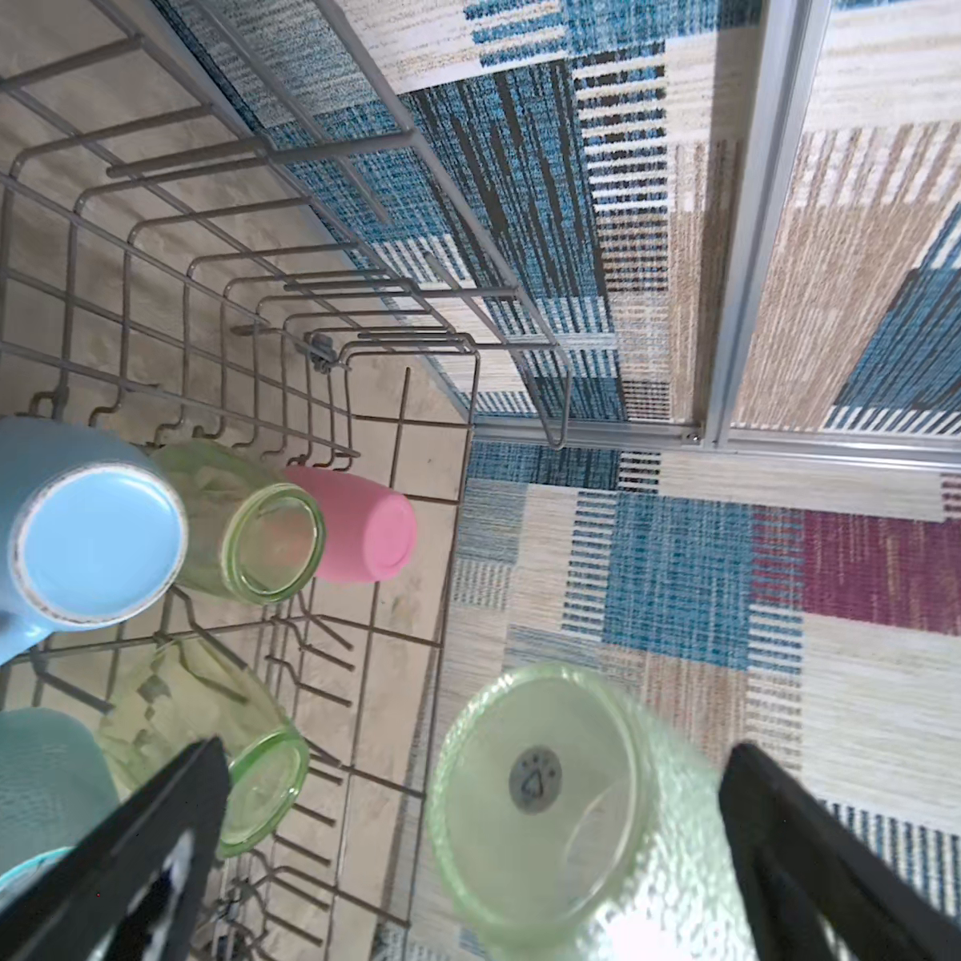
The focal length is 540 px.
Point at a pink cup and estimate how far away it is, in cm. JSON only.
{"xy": [367, 515], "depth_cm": 36.1}
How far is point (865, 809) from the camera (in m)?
0.625
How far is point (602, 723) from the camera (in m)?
0.120
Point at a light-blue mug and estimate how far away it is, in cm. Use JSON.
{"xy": [47, 525], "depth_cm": 18.4}
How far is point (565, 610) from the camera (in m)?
0.815
